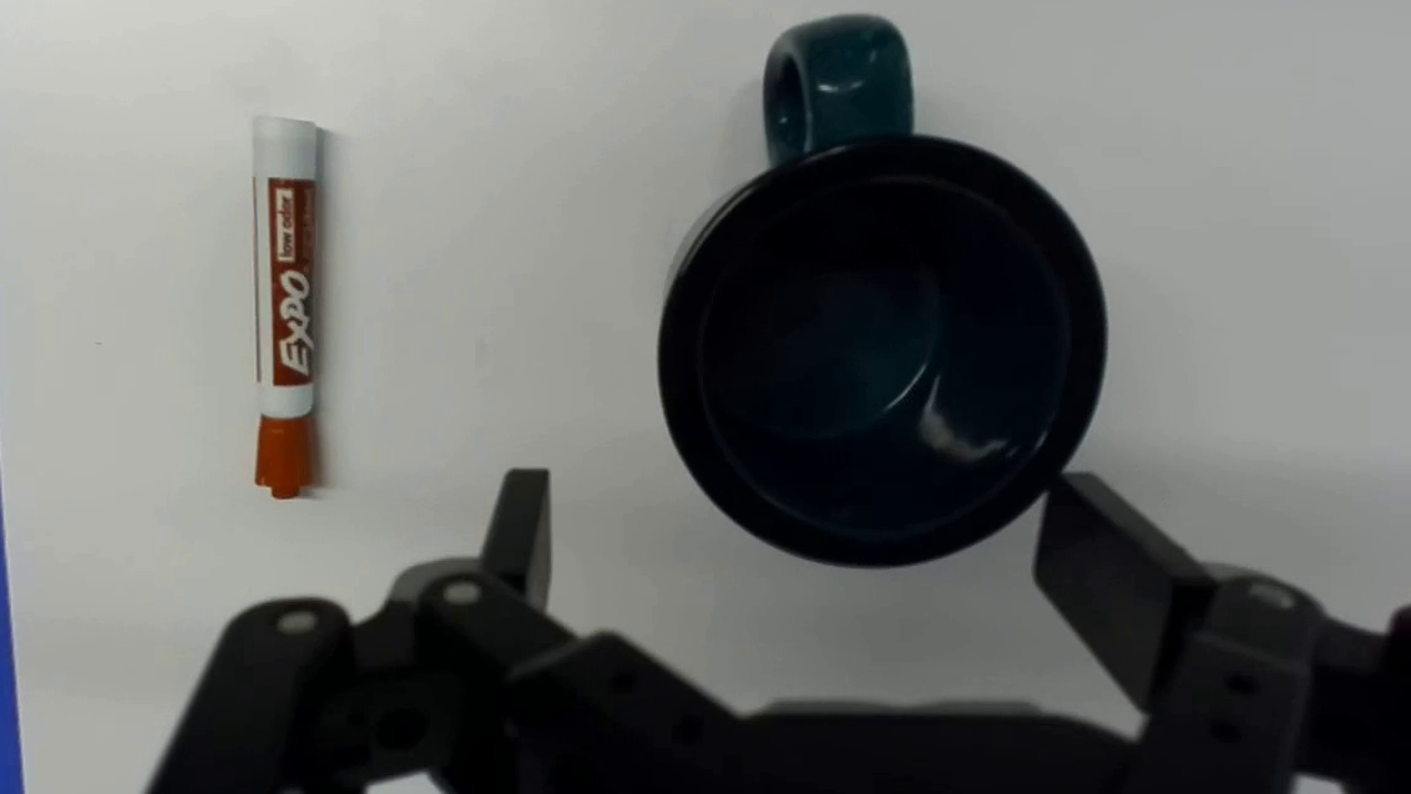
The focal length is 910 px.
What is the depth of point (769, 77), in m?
0.244
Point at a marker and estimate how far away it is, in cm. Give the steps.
Location: (283, 136)
Opposite edges: (285, 119), (285, 497)
Size in the image = 497 - 119 = 378 px
Physical size ~ 12.2 cm
Depth = focal length * physical size / size in the image = 910 * 12.2 / 378 = 29.4 cm
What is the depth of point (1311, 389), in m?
0.308
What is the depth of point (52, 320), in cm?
30.2
